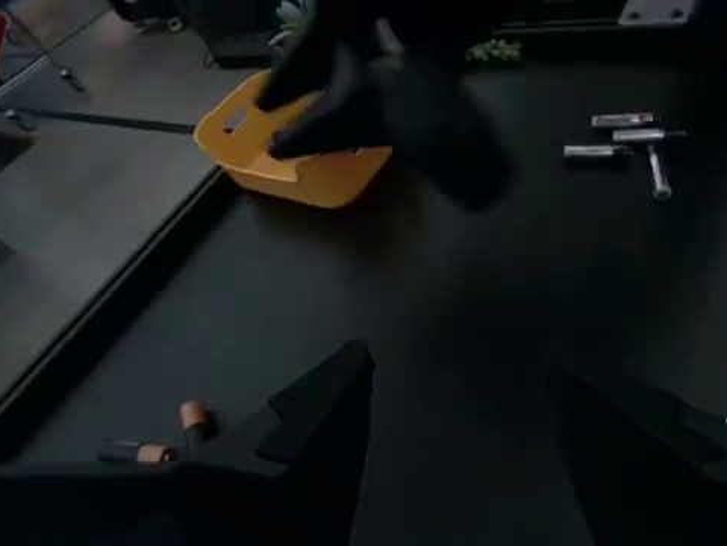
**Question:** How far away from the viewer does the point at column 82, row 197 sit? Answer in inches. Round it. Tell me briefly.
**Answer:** 94 inches or so.

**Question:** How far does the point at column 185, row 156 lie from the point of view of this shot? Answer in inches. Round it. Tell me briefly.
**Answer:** Maybe 90 inches.

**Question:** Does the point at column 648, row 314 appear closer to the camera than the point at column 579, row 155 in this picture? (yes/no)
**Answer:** Yes

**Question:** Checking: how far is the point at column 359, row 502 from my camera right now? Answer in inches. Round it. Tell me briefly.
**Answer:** Around 9 inches.

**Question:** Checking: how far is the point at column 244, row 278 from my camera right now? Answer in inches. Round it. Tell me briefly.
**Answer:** 15 inches from the camera.

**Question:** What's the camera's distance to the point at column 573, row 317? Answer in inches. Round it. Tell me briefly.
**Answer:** 10 inches or so.

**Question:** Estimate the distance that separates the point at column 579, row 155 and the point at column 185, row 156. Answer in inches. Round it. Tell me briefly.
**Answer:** Roughly 88 inches.

